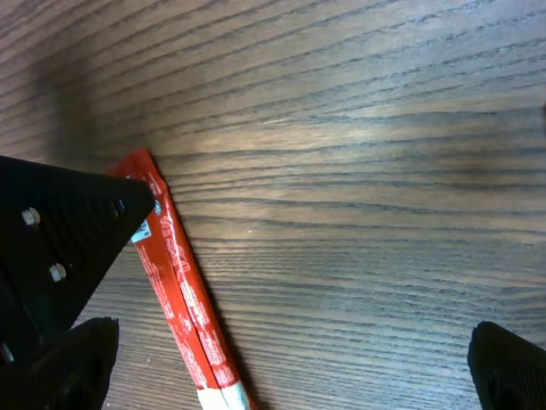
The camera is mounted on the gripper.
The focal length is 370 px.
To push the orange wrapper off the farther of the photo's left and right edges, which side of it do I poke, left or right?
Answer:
left
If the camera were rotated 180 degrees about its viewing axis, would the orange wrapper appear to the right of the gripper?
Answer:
yes
